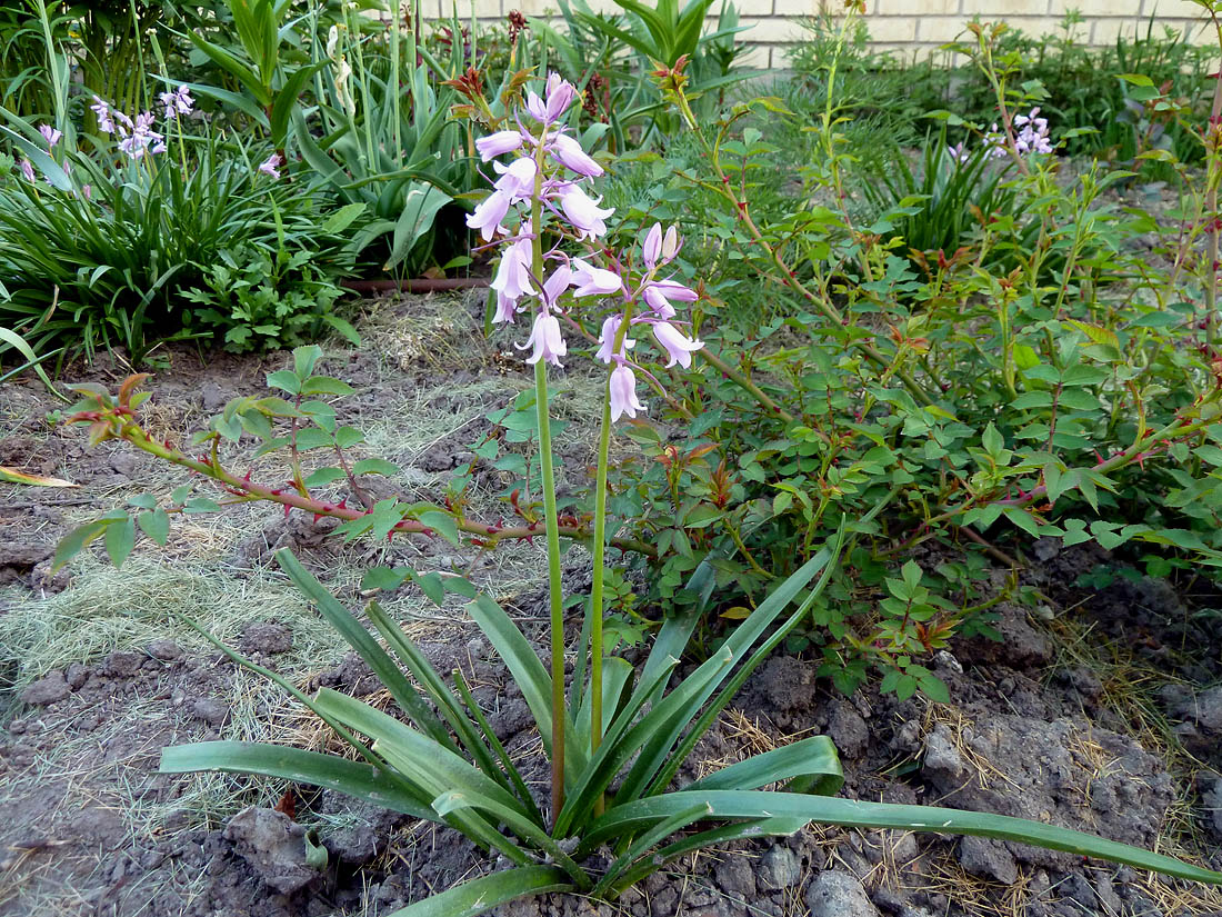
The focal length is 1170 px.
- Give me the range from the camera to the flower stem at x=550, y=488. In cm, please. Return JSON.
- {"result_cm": 52.3}
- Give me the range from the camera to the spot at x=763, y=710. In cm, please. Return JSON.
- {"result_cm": 69.9}
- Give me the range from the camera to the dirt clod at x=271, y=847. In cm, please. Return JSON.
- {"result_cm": 58.6}
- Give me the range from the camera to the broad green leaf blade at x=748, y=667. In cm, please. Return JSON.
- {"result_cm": 58.0}
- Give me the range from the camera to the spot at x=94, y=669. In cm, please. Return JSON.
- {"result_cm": 72.5}
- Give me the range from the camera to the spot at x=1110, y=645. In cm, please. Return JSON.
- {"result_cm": 76.9}
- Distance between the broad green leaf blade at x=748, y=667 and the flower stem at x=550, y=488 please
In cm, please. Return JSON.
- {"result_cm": 14.3}
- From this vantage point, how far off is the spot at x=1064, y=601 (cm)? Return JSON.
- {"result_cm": 80.4}
